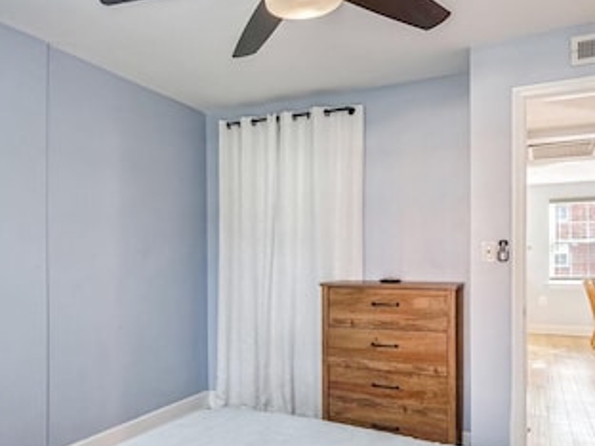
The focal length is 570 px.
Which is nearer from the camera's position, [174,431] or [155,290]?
[174,431]

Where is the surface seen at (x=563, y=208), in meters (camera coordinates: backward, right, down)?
(-9.34, 3.87, -0.19)

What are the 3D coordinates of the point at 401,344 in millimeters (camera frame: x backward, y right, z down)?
(-3335, 564, 692)

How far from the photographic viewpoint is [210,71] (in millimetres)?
3393

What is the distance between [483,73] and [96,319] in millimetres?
2493

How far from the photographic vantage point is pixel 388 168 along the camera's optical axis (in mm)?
3873

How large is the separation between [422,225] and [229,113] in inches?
64.3

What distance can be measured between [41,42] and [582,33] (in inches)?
105

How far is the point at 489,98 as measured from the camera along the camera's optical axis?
317 centimetres

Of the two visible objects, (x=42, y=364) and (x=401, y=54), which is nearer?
(x=42, y=364)

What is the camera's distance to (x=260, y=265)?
13.1 ft

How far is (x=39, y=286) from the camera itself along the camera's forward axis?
8.87 ft

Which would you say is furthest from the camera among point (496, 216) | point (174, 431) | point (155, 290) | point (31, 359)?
point (155, 290)

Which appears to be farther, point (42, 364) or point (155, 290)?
point (155, 290)

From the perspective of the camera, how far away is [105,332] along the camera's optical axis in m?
3.20

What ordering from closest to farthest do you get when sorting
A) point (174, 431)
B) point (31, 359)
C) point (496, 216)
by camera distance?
1. point (174, 431)
2. point (31, 359)
3. point (496, 216)

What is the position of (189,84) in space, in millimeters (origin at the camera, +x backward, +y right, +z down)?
(-3642, -713, -895)

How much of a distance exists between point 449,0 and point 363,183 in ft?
4.81

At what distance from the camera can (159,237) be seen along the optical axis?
3.75 m

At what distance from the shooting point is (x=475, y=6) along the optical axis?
8.91ft

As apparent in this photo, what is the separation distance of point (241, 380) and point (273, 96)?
2013 millimetres

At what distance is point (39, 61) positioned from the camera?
2758 millimetres

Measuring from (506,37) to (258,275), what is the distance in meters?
2.04
